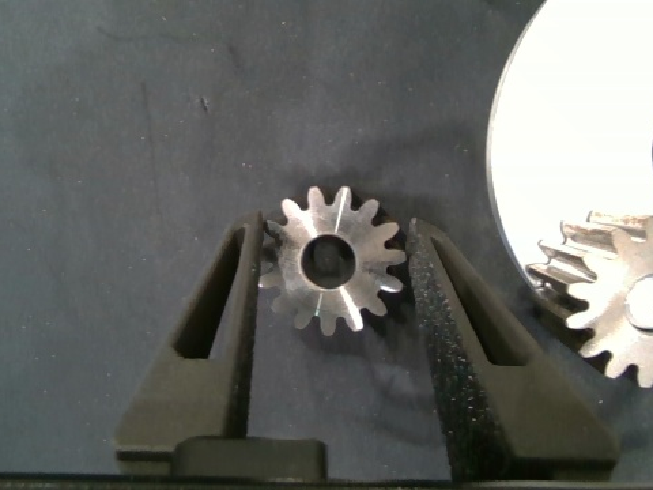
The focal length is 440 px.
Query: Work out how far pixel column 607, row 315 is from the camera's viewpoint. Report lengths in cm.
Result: It's 11.1 centimetres away.
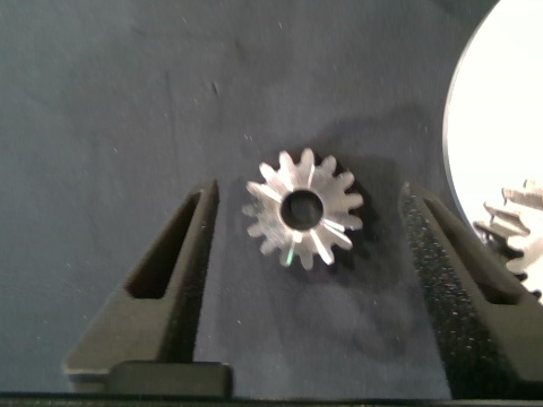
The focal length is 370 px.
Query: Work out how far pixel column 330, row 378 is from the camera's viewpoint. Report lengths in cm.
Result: It's 16.2 centimetres away.
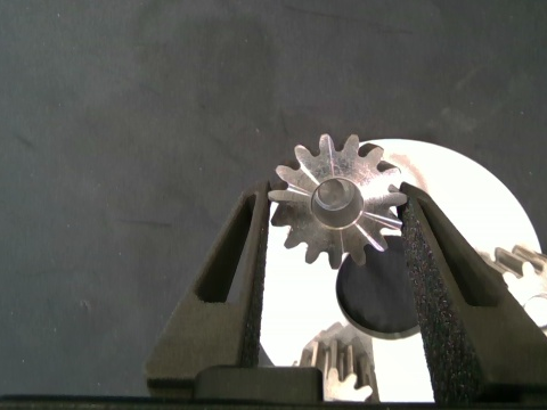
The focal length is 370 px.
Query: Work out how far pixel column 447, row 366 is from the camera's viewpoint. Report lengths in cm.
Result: It's 7.8 centimetres away.
